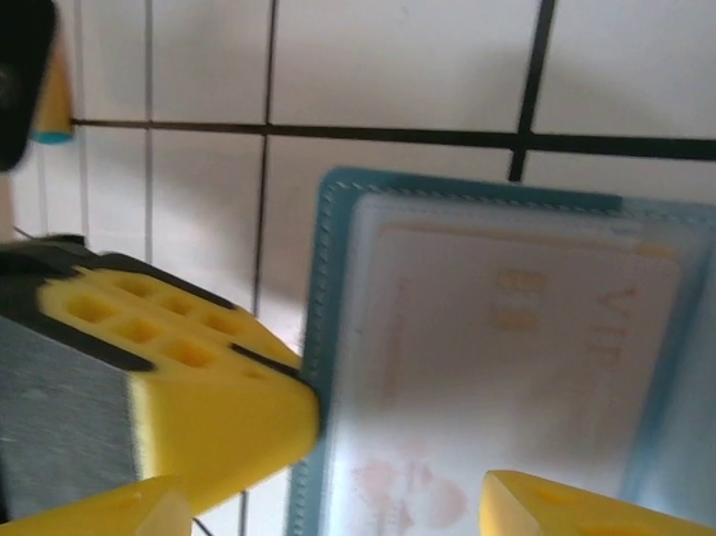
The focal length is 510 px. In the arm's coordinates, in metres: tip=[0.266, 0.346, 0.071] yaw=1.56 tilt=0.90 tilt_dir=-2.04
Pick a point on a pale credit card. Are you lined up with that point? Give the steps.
Pale credit card: at (516, 359)
Going straight down, the gripper lands at: (408, 468)
Gap right in the picture ≈ 0.018 m
Gap up in the picture ≈ 0.024 m
Picture right, in the arm's axes = (cos(yaw), sin(yaw)) = (cos(1.56), sin(1.56)) = (0.011, 1.000)
Picture up, in the arm's axes = (-sin(yaw), cos(yaw)) = (-1.000, 0.011)
Move = gap right × picture right + gap up × picture up = 0.018 × (0.011, 1.000) + 0.024 × (-1.000, 0.011) = (-0.024, 0.018) m
Goal = tip + move = (0.266, 0.346) + (-0.024, 0.018) = (0.242, 0.364) m
Length of the move = √((-0.024)² + 0.018²) = 0.030 m
Lined up (within 0.02 m)? 0.030 ≥ 0.02, so no
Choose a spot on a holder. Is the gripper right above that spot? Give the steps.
Holder: at (330, 372)
Going straight down, the gripper lands at: (408, 468)
Gap right in the picture ≈ -0.012 m
Gap up in the picture ≈ 0.021 m
Picture right, in the arm's axes = (cos(yaw), sin(yaw)) = (cos(1.56), sin(1.56)) = (0.011, 1.000)
Picture up, in the arm's axes = (-sin(yaw), cos(yaw)) = (-1.000, 0.011)
Move = gap right × picture right + gap up × picture up = -0.012 × (0.011, 1.000) + 0.021 × (-1.000, 0.011) = (-0.021, -0.012) m
Goal = tip + move = (0.266, 0.346) + (-0.021, -0.012) = (0.245, 0.334) m
Length of the move = √((-0.021)² + (-0.012)²) = 0.024 m
Lined up (within 0.02 m)? 0.024 ≥ 0.02, so no
